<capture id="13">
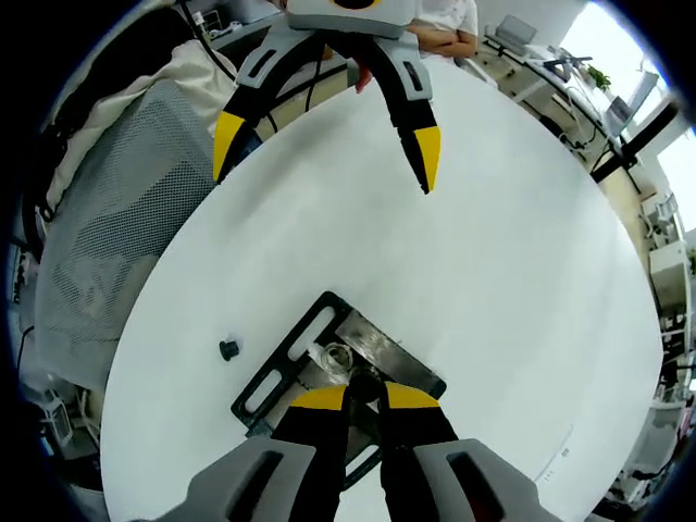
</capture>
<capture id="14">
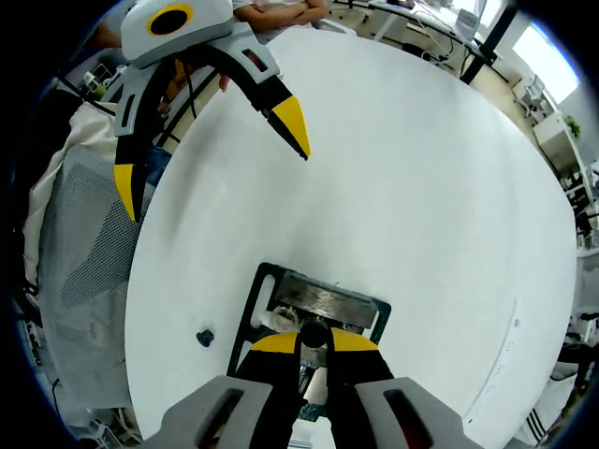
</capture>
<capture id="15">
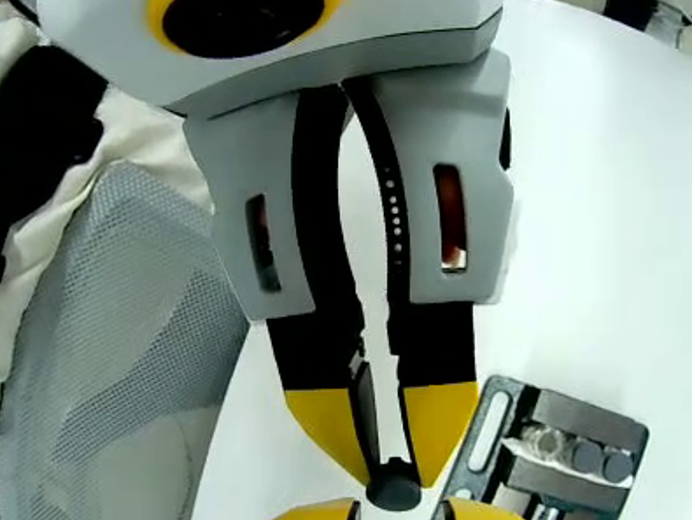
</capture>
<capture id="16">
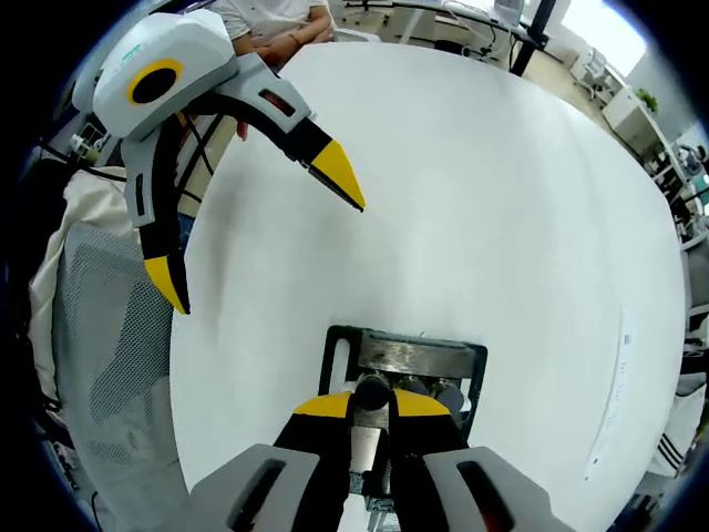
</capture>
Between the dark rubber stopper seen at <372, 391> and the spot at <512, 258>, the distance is 180 mm.
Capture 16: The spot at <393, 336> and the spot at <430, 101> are 292 mm apart.
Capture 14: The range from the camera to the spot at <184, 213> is 199 mm.
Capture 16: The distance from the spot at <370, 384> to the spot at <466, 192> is 197 mm.
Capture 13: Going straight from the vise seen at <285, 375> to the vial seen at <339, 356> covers 69 mm.
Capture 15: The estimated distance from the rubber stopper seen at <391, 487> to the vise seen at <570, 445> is 136 mm.
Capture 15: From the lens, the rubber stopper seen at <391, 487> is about 100 mm away.
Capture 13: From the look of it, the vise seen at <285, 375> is 176 mm from the camera.
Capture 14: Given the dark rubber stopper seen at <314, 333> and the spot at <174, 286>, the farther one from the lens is the spot at <174, 286>.
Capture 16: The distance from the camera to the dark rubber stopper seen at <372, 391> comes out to 116 mm.
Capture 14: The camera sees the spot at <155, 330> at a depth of 179 mm.
